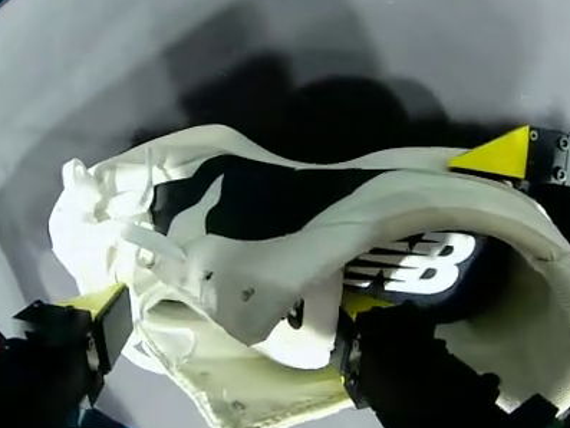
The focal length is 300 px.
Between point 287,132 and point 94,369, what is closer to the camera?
point 94,369

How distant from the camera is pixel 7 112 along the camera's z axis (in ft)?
0.706

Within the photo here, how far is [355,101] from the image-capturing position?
0.146 m

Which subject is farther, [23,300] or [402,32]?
[23,300]

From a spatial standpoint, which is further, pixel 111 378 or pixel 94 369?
pixel 111 378

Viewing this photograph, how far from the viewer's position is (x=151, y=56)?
162 millimetres

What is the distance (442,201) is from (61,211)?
18.3 cm

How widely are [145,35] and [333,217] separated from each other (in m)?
0.173

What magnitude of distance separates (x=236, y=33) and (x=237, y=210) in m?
0.110

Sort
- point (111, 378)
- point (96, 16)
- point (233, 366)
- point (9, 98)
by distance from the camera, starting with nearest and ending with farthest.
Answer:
point (233, 366), point (96, 16), point (9, 98), point (111, 378)

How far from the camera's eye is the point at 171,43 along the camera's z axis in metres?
0.156

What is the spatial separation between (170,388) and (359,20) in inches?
13.60

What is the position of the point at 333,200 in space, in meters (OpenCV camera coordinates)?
(0.014, -0.004, 0.089)

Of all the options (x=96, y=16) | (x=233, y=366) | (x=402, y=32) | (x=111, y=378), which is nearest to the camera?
(x=233, y=366)

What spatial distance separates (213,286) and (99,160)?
175 mm

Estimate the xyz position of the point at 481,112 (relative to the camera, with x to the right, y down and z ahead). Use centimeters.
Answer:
(10.7, -4.9, 13.1)

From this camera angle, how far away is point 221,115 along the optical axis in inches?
6.47

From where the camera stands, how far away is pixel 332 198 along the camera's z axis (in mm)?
90

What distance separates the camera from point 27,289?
0.298m

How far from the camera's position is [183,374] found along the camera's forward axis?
3.75 inches

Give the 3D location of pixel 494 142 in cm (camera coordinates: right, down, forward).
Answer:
(8.4, -2.4, 9.7)

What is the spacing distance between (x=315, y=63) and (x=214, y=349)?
14.2cm

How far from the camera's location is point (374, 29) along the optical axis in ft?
0.431
